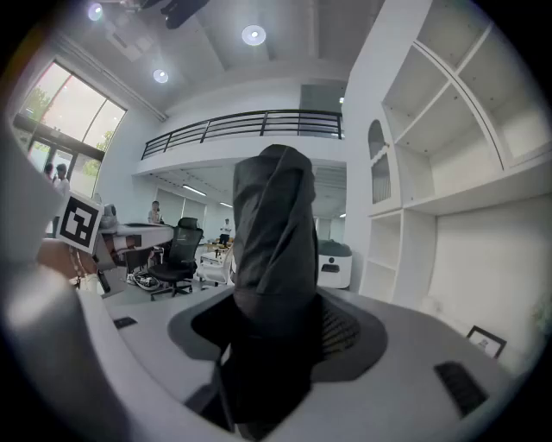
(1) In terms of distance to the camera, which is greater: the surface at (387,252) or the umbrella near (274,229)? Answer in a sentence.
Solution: Depth comparison of the surface at (387,252) and the umbrella near (274,229): the farther is the surface at (387,252).
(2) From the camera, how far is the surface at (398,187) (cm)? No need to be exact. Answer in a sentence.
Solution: The estimated depth of the surface at (398,187) from the camera is 44 centimeters.
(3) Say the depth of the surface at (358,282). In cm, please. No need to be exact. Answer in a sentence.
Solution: From the viewpoint of this photo, the surface at (358,282) is 111 centimeters away.
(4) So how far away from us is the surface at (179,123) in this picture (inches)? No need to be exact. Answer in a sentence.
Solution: Measured from the camera, the surface at (179,123) is 111 inches away.
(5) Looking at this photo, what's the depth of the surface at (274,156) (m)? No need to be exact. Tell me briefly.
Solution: The depth of the surface at (274,156) is 0.09 meters.
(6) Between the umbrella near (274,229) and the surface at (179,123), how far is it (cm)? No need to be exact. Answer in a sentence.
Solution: From the surface at (179,123) to the umbrella near (274,229) it is 502 centimeters.
